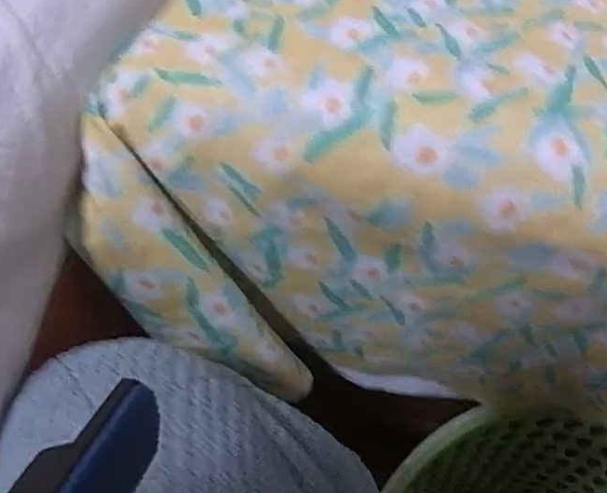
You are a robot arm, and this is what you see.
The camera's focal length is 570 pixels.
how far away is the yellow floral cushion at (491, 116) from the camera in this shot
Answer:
19.7 cm
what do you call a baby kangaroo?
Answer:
a joey
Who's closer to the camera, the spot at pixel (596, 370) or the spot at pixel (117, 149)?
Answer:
the spot at pixel (117, 149)
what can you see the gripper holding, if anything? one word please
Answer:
nothing
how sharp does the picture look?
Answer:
a bit soft and blurry
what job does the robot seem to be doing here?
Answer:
hard to tell, maybe tidying fabric or laundry
